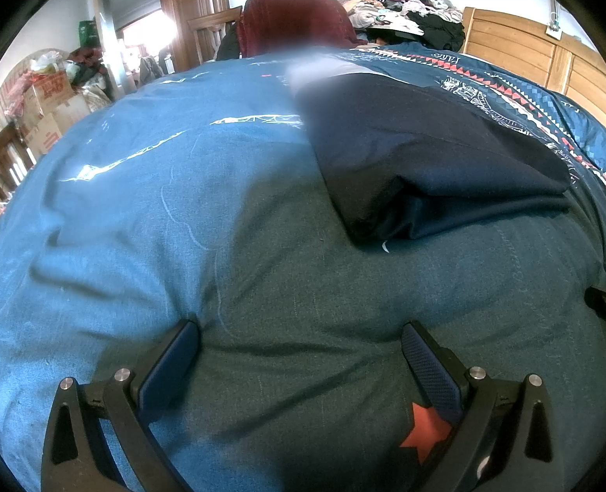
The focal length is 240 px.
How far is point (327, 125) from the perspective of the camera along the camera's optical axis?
16.4 cm

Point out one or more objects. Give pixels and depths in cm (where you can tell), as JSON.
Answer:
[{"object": "dark navy garment", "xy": [431, 166], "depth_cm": 11.2}, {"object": "red chair", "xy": [295, 22]}, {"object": "blue bedcover", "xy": [154, 182], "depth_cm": 16.0}, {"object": "wooden headboard", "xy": [537, 53]}]

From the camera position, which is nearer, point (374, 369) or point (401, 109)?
point (374, 369)

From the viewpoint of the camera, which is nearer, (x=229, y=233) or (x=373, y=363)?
(x=373, y=363)

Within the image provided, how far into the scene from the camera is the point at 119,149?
0.751 ft

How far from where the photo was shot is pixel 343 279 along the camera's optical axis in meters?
0.111

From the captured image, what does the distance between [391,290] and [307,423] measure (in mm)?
70

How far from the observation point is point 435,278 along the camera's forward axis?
10.8 cm

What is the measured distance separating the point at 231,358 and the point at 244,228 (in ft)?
0.218

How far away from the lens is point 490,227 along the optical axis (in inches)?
4.92

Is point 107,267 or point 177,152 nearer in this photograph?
point 107,267

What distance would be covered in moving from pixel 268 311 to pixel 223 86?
0.443 m

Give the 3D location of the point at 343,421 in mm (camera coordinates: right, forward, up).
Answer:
(16, 75, -69)

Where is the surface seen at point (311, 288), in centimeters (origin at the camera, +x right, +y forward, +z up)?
(0.4, 10.7, -1.9)

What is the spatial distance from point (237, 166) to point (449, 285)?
15.6 centimetres

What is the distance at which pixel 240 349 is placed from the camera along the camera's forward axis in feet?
0.308

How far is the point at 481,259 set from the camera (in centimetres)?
11.1

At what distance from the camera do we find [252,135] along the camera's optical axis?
0.648 feet
